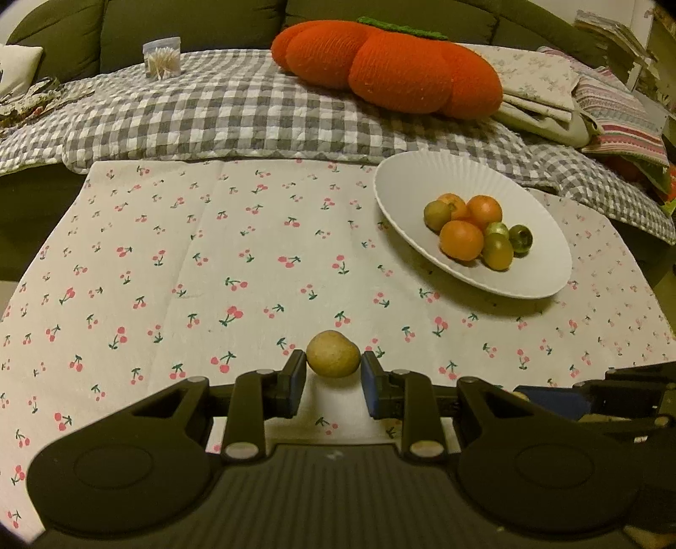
Ignore everything else; how wide is the small tan fruit? -> 2.7 cm
The big orange cushion at (393, 68) is how far from the grey checked blanket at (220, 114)? -> 21.6 cm
Distance, the cherry-print cloth at (211, 262) to the small tan fruit at (333, 354)? -> 14.6 cm
